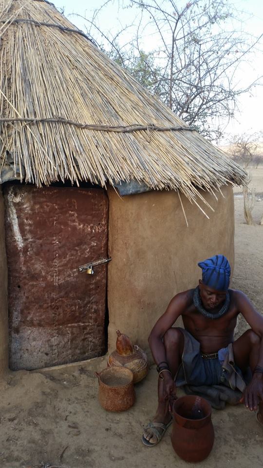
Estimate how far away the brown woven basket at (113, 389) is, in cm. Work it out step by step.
Endpoints: (115, 366), (115, 412)
Real span ≈ 33.2 cm
Span in the image = 412 - 366 = 46 px
Focal length ≈ 390 px
Distance = focal length * real span / span in the image = 390 * 33.2 / 46 = 281.5 cm
